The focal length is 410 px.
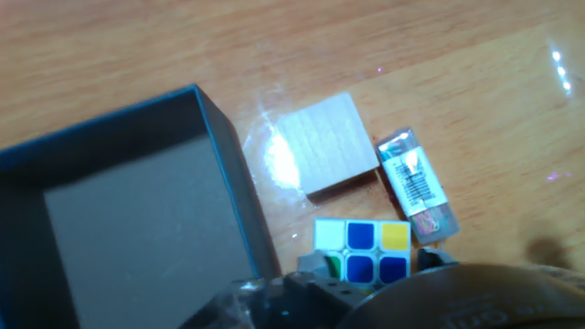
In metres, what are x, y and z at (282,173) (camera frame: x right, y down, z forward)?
(-0.011, 0.004, 0.298)

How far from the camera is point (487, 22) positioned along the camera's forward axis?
0.30 meters

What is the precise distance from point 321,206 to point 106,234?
0.15 meters

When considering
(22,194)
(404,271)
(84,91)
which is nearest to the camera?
(404,271)

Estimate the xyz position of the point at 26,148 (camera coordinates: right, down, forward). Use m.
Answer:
(-0.154, -0.011, 0.236)

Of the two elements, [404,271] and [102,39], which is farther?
[102,39]

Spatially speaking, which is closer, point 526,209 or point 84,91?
point 526,209

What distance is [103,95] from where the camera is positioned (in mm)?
310

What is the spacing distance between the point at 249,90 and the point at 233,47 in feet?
0.11

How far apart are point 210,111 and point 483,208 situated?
19.7 cm

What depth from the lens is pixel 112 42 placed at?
0.31 meters

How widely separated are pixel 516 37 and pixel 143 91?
27.5 cm

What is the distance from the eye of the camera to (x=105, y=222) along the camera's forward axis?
11.77 inches

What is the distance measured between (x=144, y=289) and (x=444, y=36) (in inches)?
11.07

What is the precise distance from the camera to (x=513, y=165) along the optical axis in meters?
0.29

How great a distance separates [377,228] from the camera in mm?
235

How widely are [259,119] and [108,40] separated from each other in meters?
0.13

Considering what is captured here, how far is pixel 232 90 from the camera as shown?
306mm

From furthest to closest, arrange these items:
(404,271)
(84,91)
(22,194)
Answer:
1. (84,91)
2. (22,194)
3. (404,271)

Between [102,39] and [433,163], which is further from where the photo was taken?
[102,39]

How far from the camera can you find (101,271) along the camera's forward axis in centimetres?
29.6

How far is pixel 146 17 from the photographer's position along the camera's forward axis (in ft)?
1.03

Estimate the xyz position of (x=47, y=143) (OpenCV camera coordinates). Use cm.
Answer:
(-14.3, -1.4, 23.7)
